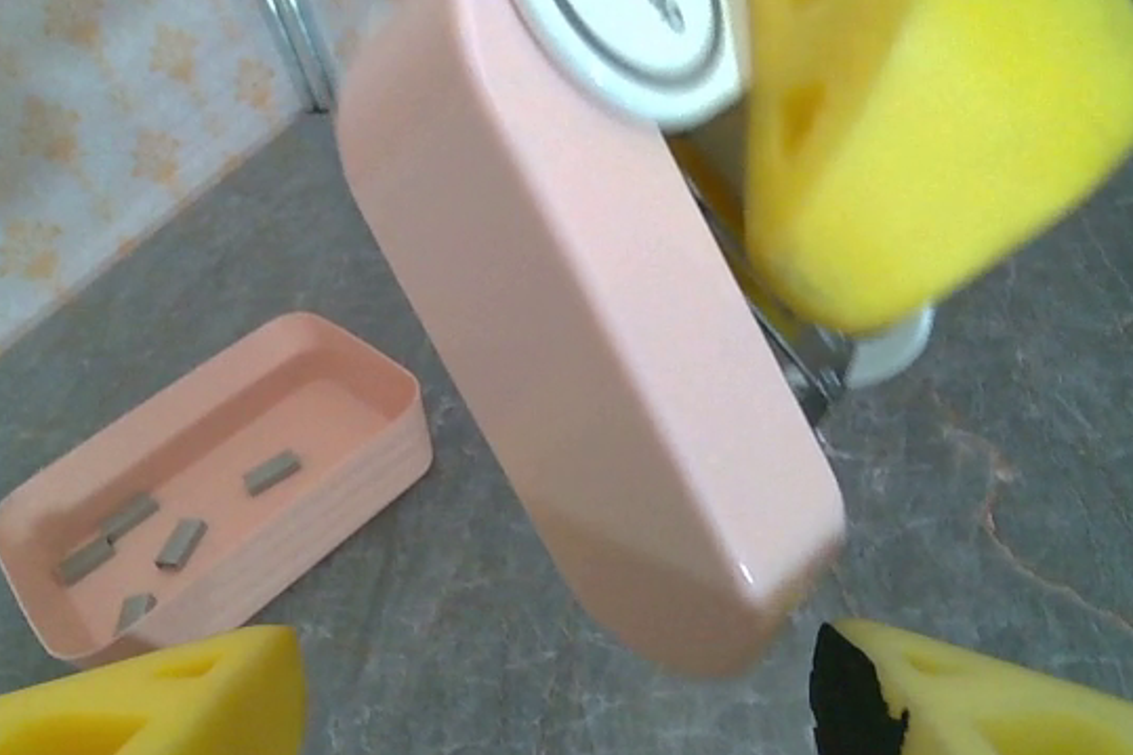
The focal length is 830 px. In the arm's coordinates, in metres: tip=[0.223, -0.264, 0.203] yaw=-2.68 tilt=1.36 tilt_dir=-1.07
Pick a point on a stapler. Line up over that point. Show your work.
Stapler: at (570, 337)
Spot straight below the gripper: (549, 665)
Offset right in the image ≈ 0.011 m
Offset up in the image ≈ -0.002 m
Image right, in the arm's axes = (cos(yaw), sin(yaw)) = (cos(-2.68), sin(-2.68)) = (-0.895, -0.445)
Image up, in the arm's axes = (-sin(yaw), cos(yaw)) = (0.445, -0.895)
Move = offset right × image right + offset up × image up = 0.011 × (-0.895, -0.445) + (-0.002) × (0.445, -0.895) = (-0.011, -0.003) m
Target = tip + move = (0.223, -0.264) + (-0.011, -0.003) = (0.212, -0.267) m
Length of the move = √((-0.011)² + (-0.003)²) = 0.011 m
Lined up to begin with (within 0.02 m)? 0.011 < 0.02, so yes
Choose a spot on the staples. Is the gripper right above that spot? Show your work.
Staples: at (181, 543)
Spot straight below the gripper: (549, 665)
Offset right in the image ≈ -0.216 m
Offset up in the image ≈ 0.196 m
Image right, in the arm's axes = (cos(yaw), sin(yaw)) = (cos(-2.68), sin(-2.68)) = (-0.895, -0.445)
Image up, in the arm's axes = (-sin(yaw), cos(yaw)) = (0.445, -0.895)
Move = offset right × image right + offset up × image up = -0.216 × (-0.895, -0.445) + 0.196 × (0.445, -0.895) = (0.281, -0.079) m
Target = tip + move = (0.223, -0.264) + (0.281, -0.079) = (0.504, -0.343) m
Length of the move = √(0.281² + (-0.079)²) = 0.292 m
Lined up (within 0.02 m)? 0.292 ≥ 0.02, so no
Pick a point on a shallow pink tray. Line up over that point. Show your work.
Shallow pink tray: at (328, 505)
Spot straight below the gripper: (549, 665)
Offset right in the image ≈ -0.131 m
Offset up in the image ≈ 0.185 m
Image right, in the arm's axes = (cos(yaw), sin(yaw)) = (cos(-2.68), sin(-2.68)) = (-0.895, -0.445)
Image up, in the arm's axes = (-sin(yaw), cos(yaw)) = (0.445, -0.895)
Move = offset right × image right + offset up × image up = -0.131 × (-0.895, -0.445) + 0.185 × (0.445, -0.895) = (0.200, -0.107) m
Target = tip + move = (0.223, -0.264) + (0.200, -0.107) = (0.423, -0.371) m
Length of the move = √(0.200² + (-0.107)²) = 0.227 m
Lined up to begin with (within 0.02 m)? 0.227 ≥ 0.02, so no
